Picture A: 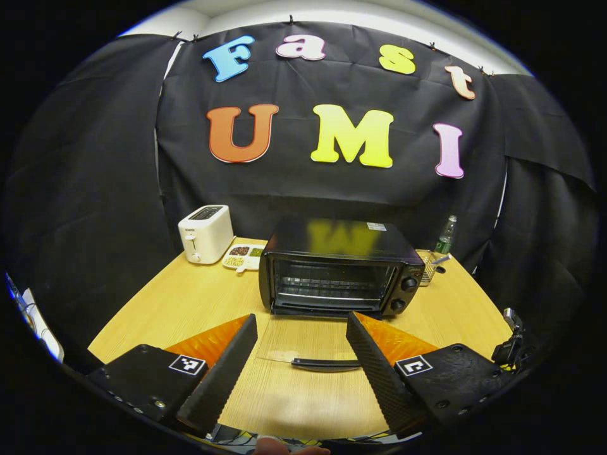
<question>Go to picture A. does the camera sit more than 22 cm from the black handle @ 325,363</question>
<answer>yep</answer>
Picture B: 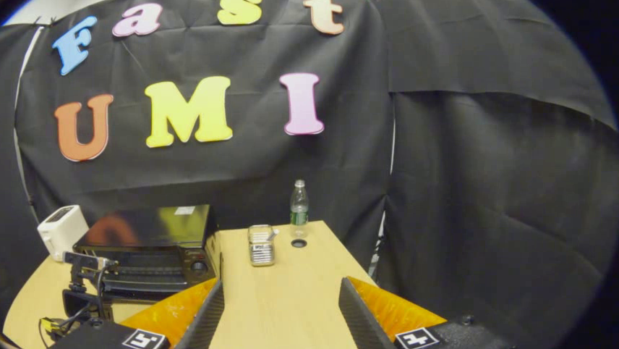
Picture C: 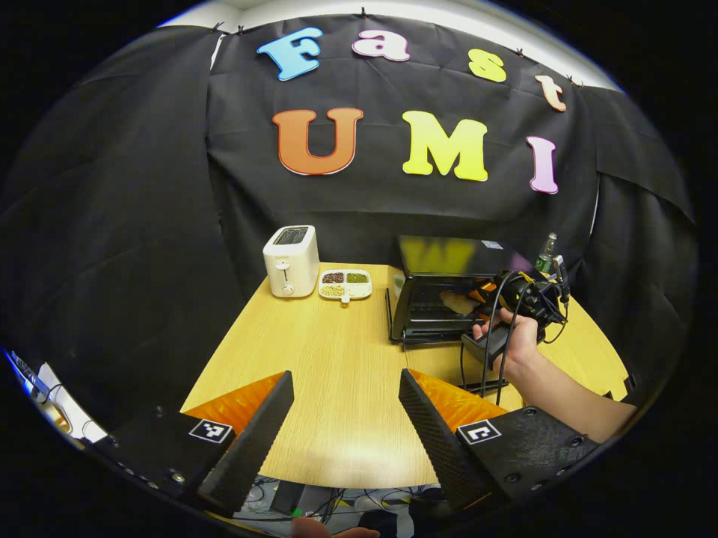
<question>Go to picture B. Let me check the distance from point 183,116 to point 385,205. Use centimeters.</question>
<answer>about 107.7 cm</answer>
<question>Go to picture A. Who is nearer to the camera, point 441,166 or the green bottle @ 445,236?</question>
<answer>the green bottle @ 445,236</answer>
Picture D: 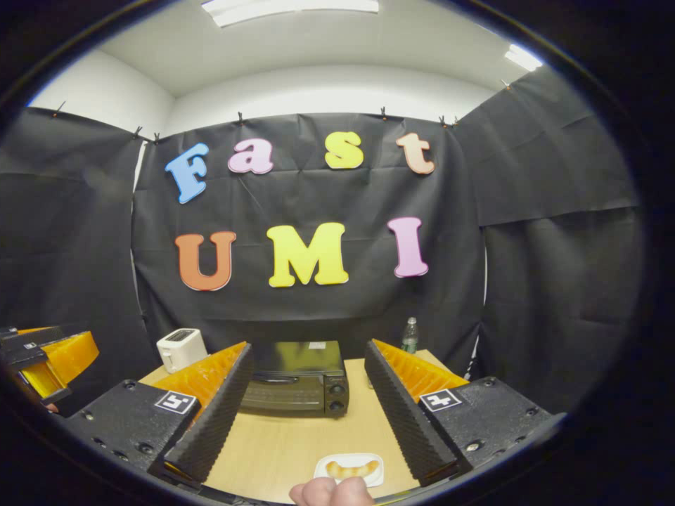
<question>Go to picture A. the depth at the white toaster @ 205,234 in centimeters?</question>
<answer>about 52.7 cm</answer>
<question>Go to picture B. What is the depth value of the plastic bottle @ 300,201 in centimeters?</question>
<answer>about 78.4 cm</answer>
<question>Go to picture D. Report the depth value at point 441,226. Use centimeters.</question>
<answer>about 107.1 cm</answer>
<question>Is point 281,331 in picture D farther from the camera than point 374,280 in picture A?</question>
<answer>yep</answer>
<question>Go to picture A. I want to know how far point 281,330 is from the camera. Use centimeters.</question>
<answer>about 37.2 cm</answer>
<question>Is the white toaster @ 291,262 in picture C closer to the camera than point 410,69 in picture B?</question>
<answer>yep</answer>
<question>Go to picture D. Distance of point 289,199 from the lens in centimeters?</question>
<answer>about 100.0 cm</answer>
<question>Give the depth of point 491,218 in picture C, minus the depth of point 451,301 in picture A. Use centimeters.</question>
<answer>38.0 cm</answer>
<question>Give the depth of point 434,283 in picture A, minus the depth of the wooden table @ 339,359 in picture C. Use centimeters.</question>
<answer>7.5 cm</answer>
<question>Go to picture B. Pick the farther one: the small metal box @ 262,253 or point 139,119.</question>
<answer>point 139,119</answer>
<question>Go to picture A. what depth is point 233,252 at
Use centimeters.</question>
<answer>about 64.1 cm</answer>
